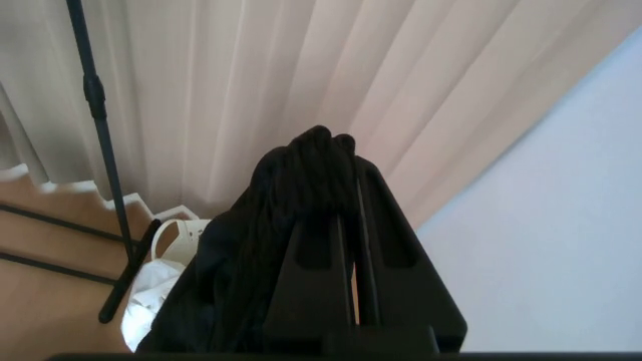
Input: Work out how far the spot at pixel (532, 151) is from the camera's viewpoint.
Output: 800 mm
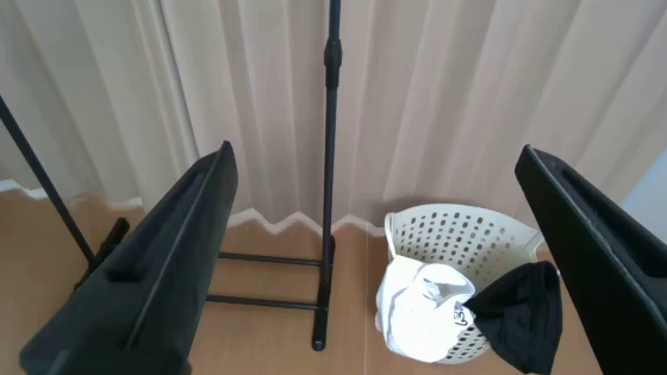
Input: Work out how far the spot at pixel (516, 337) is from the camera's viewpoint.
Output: 830 mm
